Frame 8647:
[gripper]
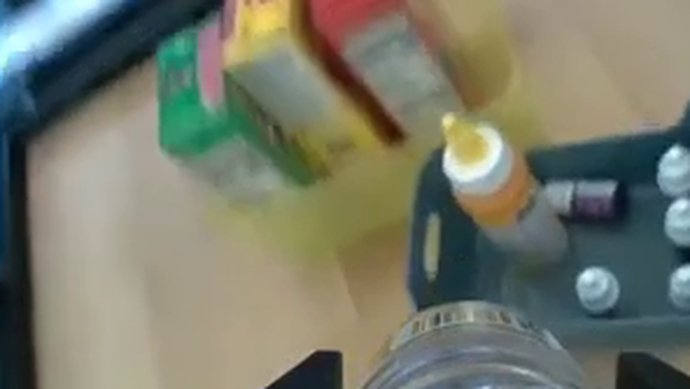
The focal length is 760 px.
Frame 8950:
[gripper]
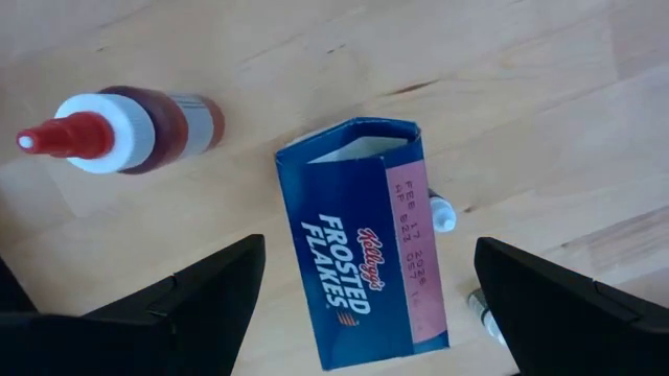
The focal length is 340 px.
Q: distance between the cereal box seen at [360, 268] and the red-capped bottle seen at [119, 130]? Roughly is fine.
~9cm

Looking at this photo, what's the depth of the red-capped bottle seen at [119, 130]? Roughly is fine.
~11cm

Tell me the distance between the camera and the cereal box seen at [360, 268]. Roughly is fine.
~10cm

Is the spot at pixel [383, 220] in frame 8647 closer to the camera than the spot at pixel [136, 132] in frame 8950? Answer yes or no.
no

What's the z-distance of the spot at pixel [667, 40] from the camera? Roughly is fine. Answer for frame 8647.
~41cm

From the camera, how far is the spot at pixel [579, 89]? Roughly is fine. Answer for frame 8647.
~43cm

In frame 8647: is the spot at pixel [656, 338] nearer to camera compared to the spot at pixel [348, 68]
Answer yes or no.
yes

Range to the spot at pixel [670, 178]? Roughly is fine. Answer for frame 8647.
~33cm

